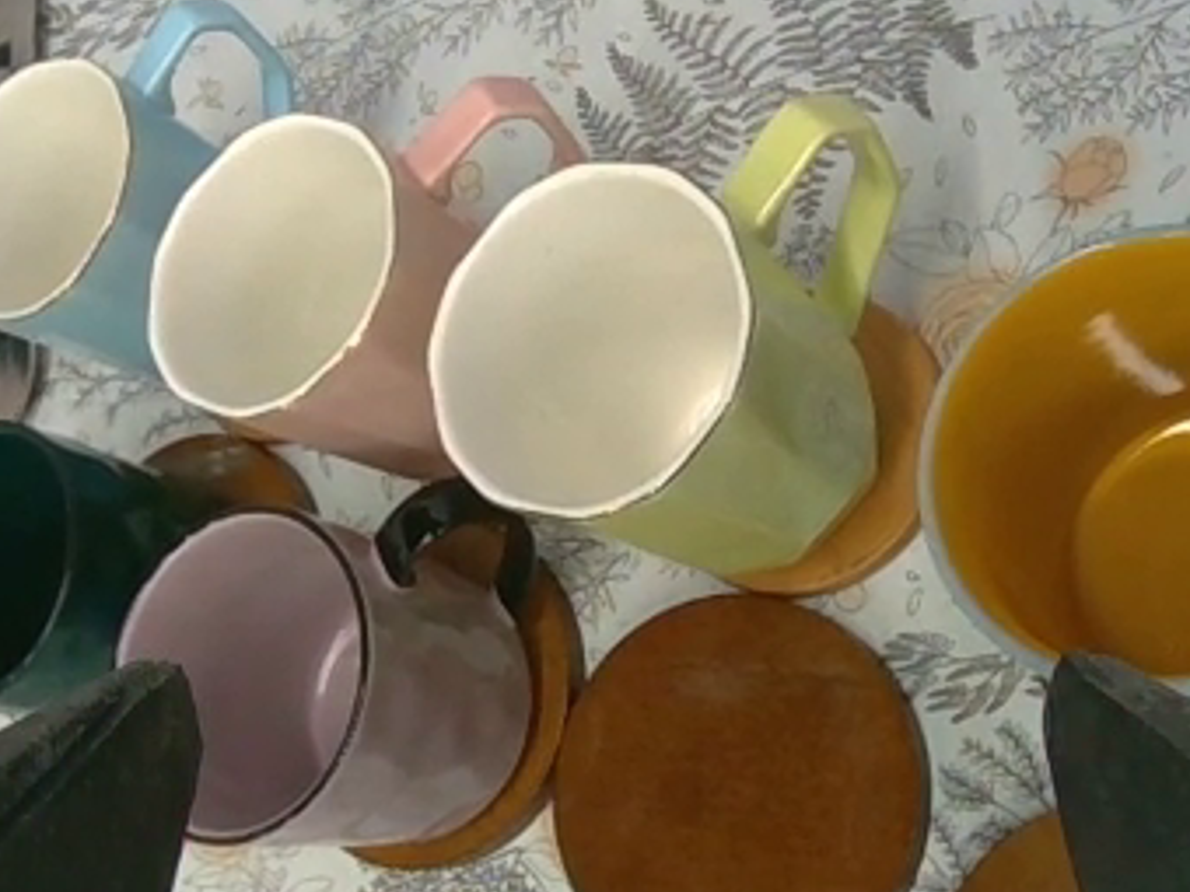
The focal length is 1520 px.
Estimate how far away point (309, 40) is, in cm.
57.4
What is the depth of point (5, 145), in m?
0.459
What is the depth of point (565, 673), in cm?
44.9
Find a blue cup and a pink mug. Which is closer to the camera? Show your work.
Blue cup: at (71, 169), depth ~ 45.1 cm
Pink mug: at (369, 781), depth ~ 38.7 cm
Comparison: 38.7 < 45.1
Closer to the camera: pink mug
